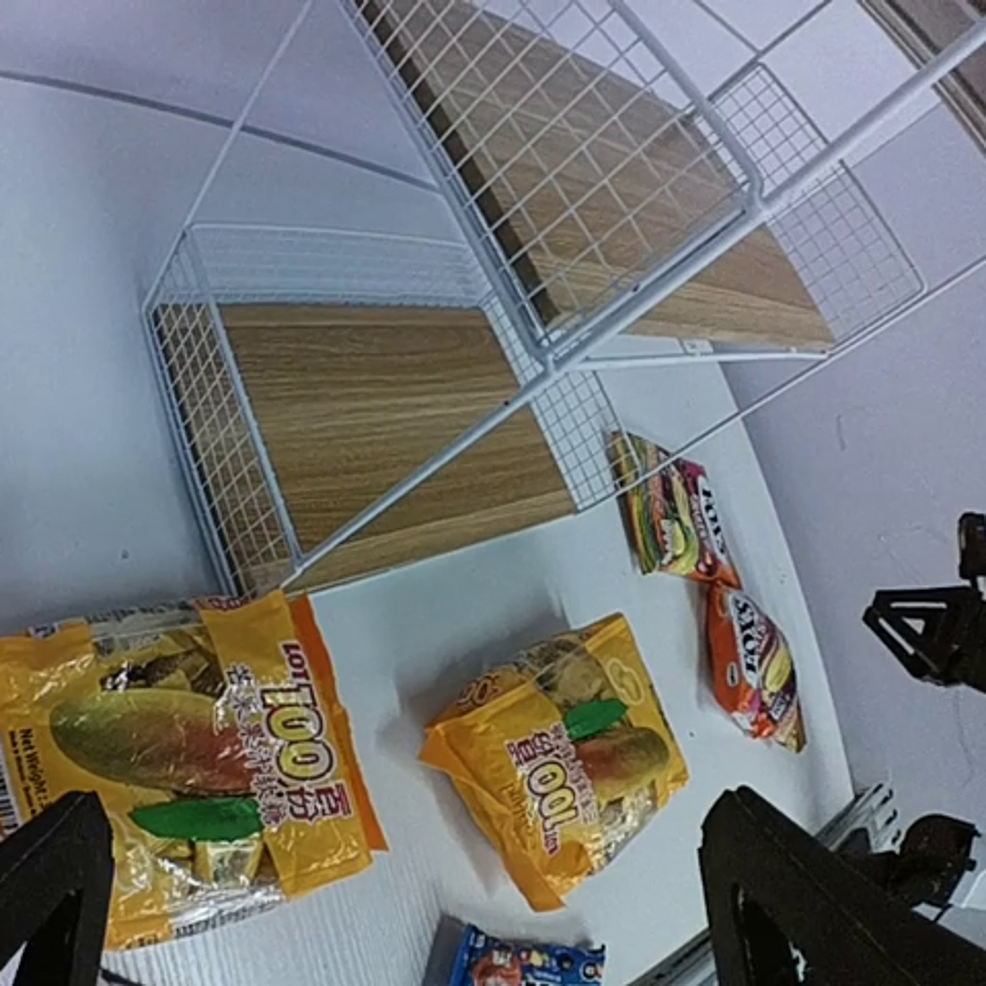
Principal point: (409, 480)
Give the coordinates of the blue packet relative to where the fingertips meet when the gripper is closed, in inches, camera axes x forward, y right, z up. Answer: (9.3, 1.8, -8.5)
